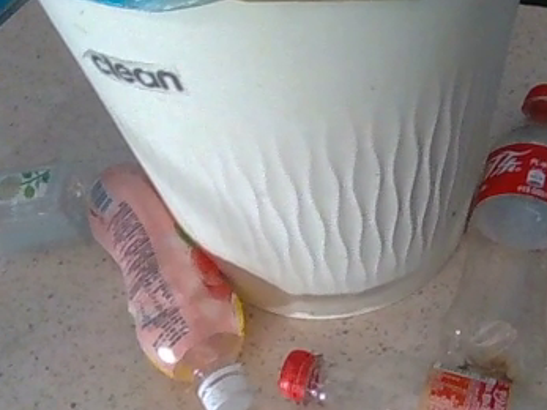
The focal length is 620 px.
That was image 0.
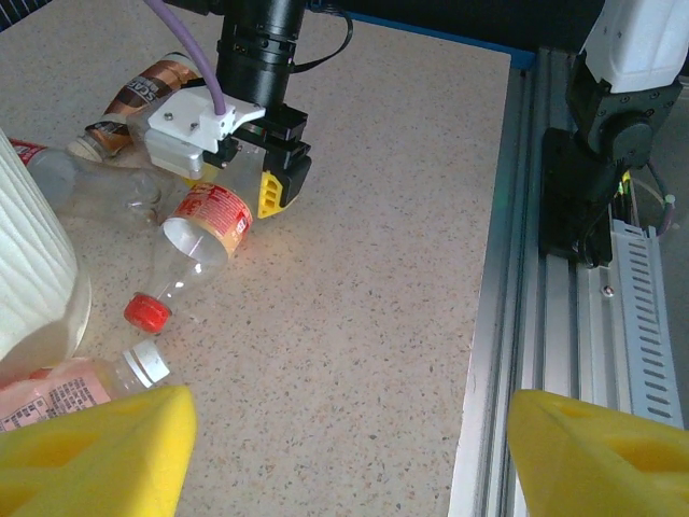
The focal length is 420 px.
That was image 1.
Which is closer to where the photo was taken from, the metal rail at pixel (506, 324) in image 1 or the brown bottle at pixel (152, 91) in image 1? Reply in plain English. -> The metal rail is closer to the camera.
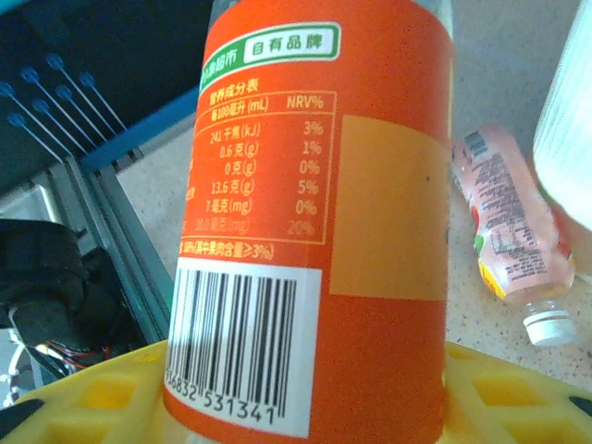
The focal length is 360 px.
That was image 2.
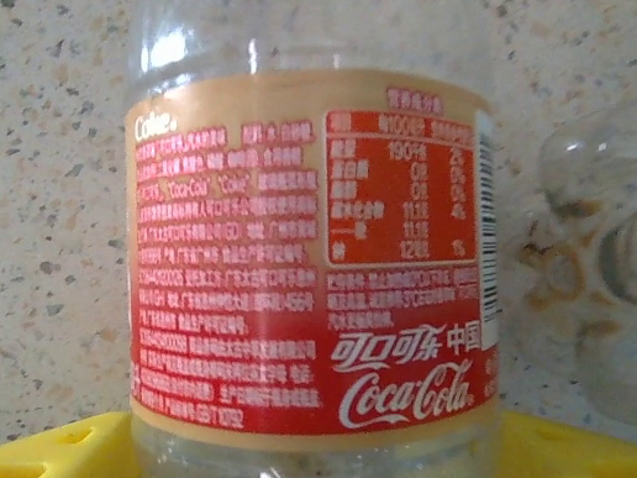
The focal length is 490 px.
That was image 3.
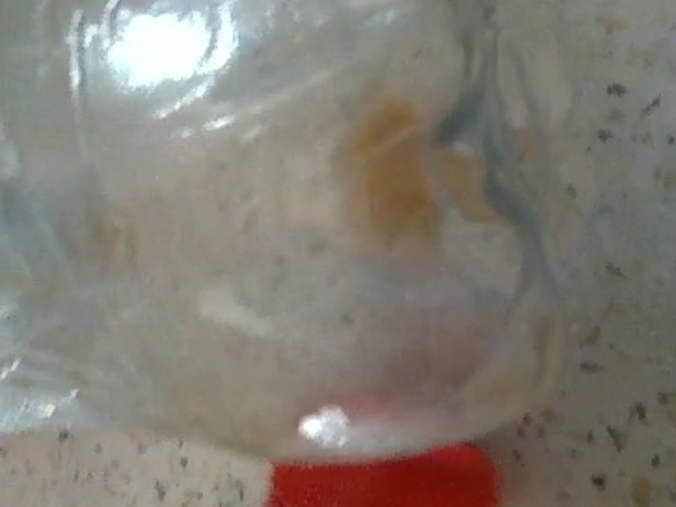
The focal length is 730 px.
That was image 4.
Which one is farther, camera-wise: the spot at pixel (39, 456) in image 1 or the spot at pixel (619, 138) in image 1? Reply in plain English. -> I'd go with the spot at pixel (619, 138) in image 1.
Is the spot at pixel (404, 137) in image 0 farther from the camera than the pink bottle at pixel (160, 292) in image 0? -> no
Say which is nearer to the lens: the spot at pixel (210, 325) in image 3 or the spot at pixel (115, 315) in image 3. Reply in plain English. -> That's the spot at pixel (210, 325) in image 3.
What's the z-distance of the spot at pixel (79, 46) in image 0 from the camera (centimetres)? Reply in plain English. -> Depth: 26.6 cm.
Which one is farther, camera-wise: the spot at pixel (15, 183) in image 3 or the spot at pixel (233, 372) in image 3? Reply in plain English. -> The spot at pixel (15, 183) in image 3 lies farther out.
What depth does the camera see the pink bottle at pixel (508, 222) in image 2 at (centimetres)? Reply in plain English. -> Maybe 29.5 cm.
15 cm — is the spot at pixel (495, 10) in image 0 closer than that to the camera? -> no
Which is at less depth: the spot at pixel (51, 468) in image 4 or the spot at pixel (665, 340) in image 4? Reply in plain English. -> The spot at pixel (665, 340) in image 4, I think.
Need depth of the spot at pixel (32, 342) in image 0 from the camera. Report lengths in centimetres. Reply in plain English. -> 45.7 cm, roughly.
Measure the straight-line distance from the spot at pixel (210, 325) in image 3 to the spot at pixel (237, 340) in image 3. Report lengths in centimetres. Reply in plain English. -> It comes to 0.4 cm.
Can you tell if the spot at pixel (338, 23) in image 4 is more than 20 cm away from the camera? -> no
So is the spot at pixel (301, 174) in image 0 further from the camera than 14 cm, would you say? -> yes
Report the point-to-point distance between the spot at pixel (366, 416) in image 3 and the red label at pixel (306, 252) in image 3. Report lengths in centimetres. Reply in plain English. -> About 2.2 cm, straight-line.
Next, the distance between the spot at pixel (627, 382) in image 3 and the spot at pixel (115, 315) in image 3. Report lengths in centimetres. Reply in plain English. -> roughly 10.7 cm
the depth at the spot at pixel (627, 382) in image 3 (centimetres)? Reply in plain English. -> That's 8.9 cm.
